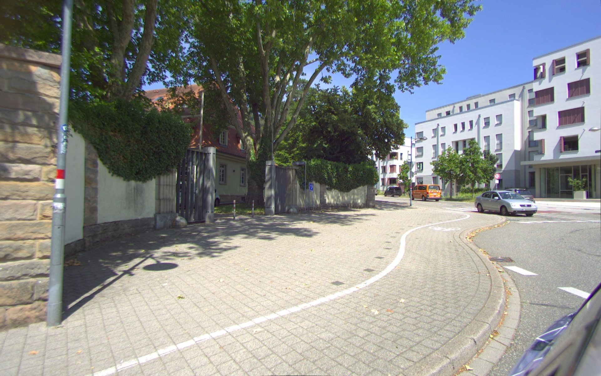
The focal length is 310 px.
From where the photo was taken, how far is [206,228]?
10.6 meters

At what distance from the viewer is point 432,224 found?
12.2 meters

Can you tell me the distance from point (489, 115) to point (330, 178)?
3940 cm

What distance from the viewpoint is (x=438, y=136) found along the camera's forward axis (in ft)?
185

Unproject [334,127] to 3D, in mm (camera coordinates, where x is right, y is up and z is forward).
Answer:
(3451, 5000, 28230)

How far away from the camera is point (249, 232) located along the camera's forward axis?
383 inches

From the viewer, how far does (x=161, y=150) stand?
9841 millimetres

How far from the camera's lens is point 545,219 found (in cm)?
1497

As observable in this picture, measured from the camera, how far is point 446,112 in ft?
187

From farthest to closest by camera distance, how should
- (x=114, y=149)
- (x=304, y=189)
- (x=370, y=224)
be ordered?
(x=304, y=189) > (x=370, y=224) > (x=114, y=149)

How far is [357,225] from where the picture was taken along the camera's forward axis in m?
12.0

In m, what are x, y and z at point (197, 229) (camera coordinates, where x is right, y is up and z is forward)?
(-3.28, -1.42, 10.27)

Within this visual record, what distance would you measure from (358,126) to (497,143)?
29.9m

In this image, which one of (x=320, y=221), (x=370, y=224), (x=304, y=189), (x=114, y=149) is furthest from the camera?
(x=304, y=189)

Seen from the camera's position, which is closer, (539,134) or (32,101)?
(32,101)

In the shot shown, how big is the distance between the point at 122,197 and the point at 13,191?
560cm

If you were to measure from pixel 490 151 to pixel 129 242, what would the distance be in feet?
155

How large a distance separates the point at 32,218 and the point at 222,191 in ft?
90.5

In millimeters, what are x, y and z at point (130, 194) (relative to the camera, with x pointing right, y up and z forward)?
(-4742, -273, 8902)

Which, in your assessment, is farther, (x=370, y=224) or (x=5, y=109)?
(x=370, y=224)

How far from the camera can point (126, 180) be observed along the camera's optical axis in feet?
28.7

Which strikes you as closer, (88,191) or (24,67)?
(24,67)

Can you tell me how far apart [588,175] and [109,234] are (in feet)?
170
